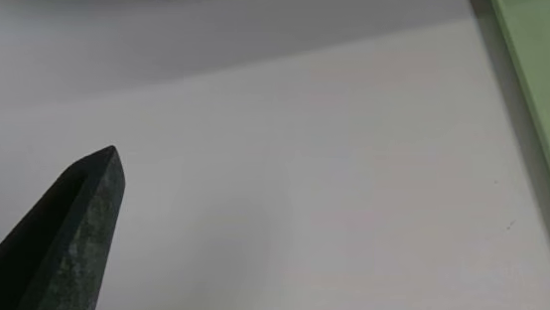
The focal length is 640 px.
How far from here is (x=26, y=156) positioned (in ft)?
1.019

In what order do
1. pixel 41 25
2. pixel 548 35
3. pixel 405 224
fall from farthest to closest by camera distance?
pixel 41 25 → pixel 548 35 → pixel 405 224

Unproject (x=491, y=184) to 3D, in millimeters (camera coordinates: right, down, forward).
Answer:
(99, 13, 286)

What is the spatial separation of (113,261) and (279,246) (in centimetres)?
7.4

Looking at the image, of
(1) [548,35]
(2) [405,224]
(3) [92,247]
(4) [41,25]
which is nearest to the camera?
(3) [92,247]

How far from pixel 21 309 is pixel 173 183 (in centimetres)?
21.7

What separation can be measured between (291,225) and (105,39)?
0.445 ft

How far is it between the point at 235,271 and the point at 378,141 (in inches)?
3.50

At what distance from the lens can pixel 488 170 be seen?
0.948 feet

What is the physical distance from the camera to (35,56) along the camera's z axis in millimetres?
330

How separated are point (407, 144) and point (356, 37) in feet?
0.202

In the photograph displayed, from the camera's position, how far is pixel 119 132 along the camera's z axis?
31.1 centimetres

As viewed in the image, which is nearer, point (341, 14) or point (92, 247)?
point (92, 247)

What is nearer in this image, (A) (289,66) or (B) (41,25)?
(A) (289,66)

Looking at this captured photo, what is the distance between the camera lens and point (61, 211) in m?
0.103

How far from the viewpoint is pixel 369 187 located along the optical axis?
0.291m

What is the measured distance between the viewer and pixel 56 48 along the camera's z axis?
0.331 metres

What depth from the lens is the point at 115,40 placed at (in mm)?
330

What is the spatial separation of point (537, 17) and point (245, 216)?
0.173 meters

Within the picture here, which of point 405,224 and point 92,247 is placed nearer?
point 92,247

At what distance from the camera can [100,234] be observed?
0.112m

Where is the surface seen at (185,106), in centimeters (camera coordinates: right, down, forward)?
(-4.3, -2.3, 31.3)

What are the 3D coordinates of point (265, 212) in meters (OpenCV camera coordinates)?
(-0.004, 0.026, 0.291)
